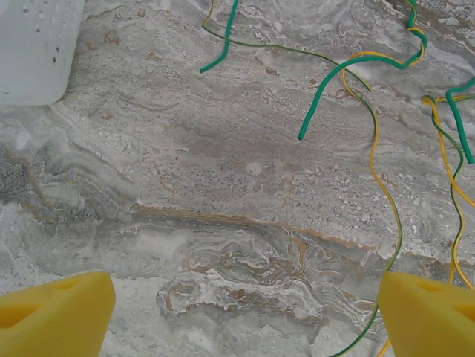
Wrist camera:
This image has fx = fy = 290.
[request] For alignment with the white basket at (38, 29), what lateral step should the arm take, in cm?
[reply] About 12.2 cm left, I think.
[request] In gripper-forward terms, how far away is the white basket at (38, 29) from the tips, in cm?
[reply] About 12.1 cm along the axis.
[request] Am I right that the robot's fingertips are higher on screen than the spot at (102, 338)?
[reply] Yes.
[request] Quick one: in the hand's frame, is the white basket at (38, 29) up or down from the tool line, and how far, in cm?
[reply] Move the gripper 7.8 cm up.
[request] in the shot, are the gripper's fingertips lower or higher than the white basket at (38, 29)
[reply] In the shot, the gripper's fingertips appear lower than the white basket at (38, 29).
